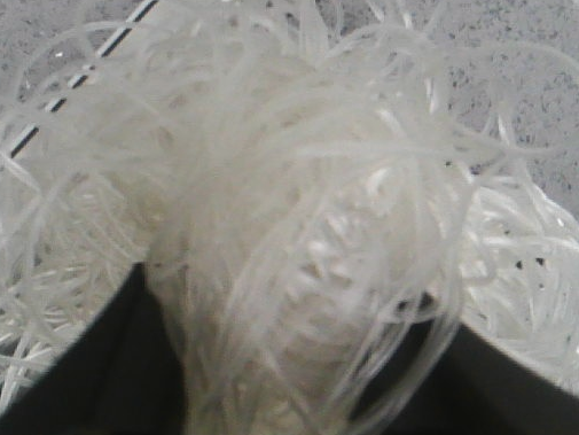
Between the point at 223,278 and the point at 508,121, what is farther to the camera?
the point at 508,121

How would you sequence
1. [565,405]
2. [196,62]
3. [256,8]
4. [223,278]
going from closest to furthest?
1. [565,405]
2. [223,278]
3. [196,62]
4. [256,8]

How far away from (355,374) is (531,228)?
0.11 meters

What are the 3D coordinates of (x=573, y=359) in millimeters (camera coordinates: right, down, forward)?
(93, 46, 193)

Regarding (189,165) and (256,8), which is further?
(256,8)

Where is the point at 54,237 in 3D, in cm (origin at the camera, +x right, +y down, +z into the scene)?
(-5.9, 0.5, 14.0)

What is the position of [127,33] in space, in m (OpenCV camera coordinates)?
(-0.059, -0.067, 0.201)

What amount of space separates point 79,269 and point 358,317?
7.8 cm

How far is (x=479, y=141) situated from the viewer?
0.21 meters

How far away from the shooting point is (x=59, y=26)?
202mm

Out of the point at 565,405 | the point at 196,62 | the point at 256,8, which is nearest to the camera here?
the point at 565,405

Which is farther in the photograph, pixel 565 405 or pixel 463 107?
pixel 463 107

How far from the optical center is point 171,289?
101mm

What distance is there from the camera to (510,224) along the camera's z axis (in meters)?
0.18

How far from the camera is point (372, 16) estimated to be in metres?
0.22

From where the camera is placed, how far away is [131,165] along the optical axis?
126mm

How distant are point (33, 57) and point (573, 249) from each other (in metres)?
0.20

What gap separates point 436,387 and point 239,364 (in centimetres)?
3.1

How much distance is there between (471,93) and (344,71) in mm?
117

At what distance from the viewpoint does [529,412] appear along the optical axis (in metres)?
0.07

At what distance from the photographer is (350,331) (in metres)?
0.10

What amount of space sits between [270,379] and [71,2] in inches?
6.73

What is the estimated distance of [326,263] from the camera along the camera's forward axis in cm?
9.6
